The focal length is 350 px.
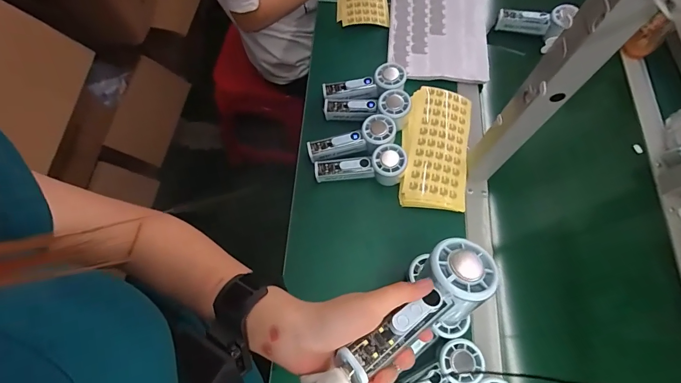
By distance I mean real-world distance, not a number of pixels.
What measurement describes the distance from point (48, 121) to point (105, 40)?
1.465 ft

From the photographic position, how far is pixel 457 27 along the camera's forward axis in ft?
2.446

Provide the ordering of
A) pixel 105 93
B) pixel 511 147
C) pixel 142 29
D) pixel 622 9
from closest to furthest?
pixel 622 9 < pixel 511 147 < pixel 142 29 < pixel 105 93

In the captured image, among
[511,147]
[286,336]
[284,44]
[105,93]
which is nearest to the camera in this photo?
[286,336]

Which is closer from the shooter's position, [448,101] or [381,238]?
[381,238]

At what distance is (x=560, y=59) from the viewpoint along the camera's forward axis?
362 mm

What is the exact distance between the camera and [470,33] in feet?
2.449

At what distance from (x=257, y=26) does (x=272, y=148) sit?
0.717m

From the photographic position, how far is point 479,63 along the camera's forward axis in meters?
0.722

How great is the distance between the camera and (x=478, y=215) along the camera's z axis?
62.3cm

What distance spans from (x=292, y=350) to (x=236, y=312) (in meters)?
0.051

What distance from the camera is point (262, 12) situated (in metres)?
0.708

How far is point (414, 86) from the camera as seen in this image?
0.685 meters

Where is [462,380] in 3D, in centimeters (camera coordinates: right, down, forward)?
(16.1, 24.9, 46.4)

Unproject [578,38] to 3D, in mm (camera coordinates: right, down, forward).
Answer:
(223, -144, 330)

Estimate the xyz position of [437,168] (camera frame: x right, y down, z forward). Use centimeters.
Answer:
(16.8, -3.9, 60.9)

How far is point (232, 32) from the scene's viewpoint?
3.450 ft

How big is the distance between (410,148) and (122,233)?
18.49 inches

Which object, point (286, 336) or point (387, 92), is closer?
point (286, 336)

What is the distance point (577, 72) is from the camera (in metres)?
0.364

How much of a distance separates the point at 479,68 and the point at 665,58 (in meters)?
0.350

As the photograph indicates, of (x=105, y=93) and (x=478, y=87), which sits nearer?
(x=478, y=87)

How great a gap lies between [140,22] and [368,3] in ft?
2.483
